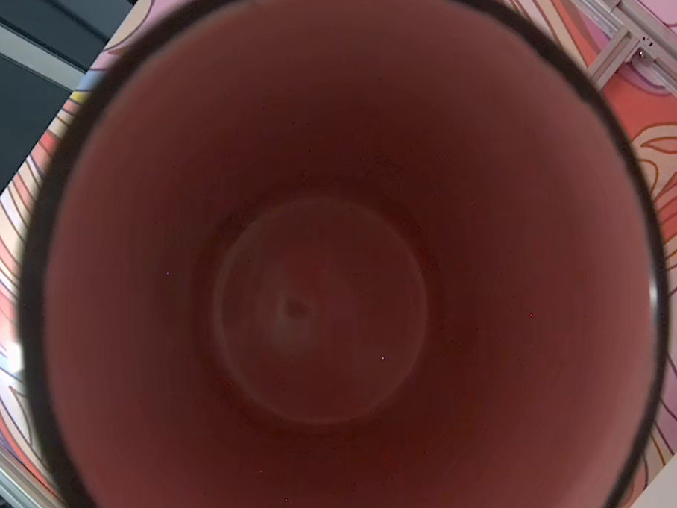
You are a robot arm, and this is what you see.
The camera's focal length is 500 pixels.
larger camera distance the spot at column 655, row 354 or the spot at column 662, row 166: The spot at column 662, row 166
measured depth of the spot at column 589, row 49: 26.3 inches
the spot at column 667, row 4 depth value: 23.5 inches
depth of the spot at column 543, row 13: 27.0 inches
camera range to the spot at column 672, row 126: 25.0 inches
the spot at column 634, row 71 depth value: 25.6 inches
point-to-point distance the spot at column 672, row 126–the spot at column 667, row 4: 5.5 inches
